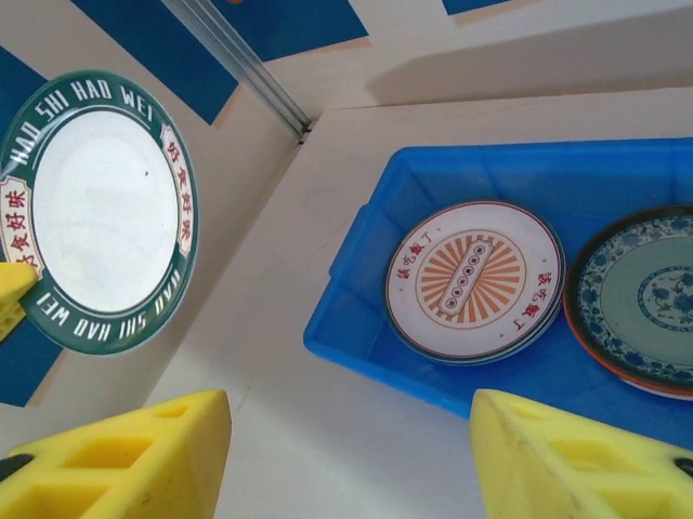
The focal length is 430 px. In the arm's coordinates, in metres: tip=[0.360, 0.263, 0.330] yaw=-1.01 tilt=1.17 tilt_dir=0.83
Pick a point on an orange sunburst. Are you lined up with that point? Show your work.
Orange sunburst: pixel (474, 277)
Going straight down, the gripper lands: below the picture
Gap right in the picture: about -0.031 m
Gap up in the picture: about 0.208 m
Picture right, in the arm's axes = (cos(yaw), sin(yaw)) = (cos(-1.01), sin(-1.01)) = (0.532, -0.847)
Picture up, in the arm's axes = (-sin(yaw), cos(yaw)) = (0.847, 0.532)
Move = gap right * picture right + gap up * picture up = -0.031 * (0.532, -0.847) + 0.208 * (0.847, 0.532) = (0.160, 0.137) m
Target = tip + move = (0.360, 0.263) + (0.160, 0.137) = (0.520, 0.400) m
Length of the move = sqrt(0.160^2 + 0.137^2) = 0.211 m
Lined up (within 0.02 m)? 0.211 >= 0.02, so no
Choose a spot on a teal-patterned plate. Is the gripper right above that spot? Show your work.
Teal-patterned plate: pixel (650, 297)
Going straight down, the gripper lands: below the picture
Gap right in the picture: about 0.099 m
Gap up in the picture: about 0.144 m
Picture right, in the arm's axes = (cos(yaw), sin(yaw)) = (cos(-1.01), sin(-1.01)) = (0.532, -0.847)
Picture up, in the arm's axes = (-sin(yaw), cos(yaw)) = (0.847, 0.532)
Move = gap right * picture right + gap up * picture up = 0.099 * (0.532, -0.847) + 0.144 * (0.847, 0.532) = (0.175, -0.007) m
Target = tip + move = (0.360, 0.263) + (0.175, -0.007) = (0.535, 0.256) m
Length of the move = sqrt(0.175^2 + (-0.007)^2) = 0.175 m
Lined up (within 0.02 m)? 0.175 >= 0.02, so no
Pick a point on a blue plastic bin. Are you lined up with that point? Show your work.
Blue plastic bin: pixel (368, 249)
Going straight down, the gripper lands: below the picture
Gap right in the picture: about -0.122 m
Gap up in the picture: about 0.246 m
Picture right, in the arm's axes = (cos(yaw), sin(yaw)) = (cos(-1.01), sin(-1.01)) = (0.532, -0.847)
Picture up, in the arm's axes = (-sin(yaw), cos(yaw)) = (0.847, 0.532)
Move = gap right * picture right + gap up * picture up = -0.122 * (0.532, -0.847) + 0.246 * (0.847, 0.532) = (0.143, 0.234) m
Target = tip + move = (0.360, 0.263) + (0.143, 0.234) = (0.503, 0.497) m
Length of the move = sqrt(0.143^2 + 0.234^2) = 0.274 m
Lined up (within 0.02 m)? 0.274 >= 0.02, so no
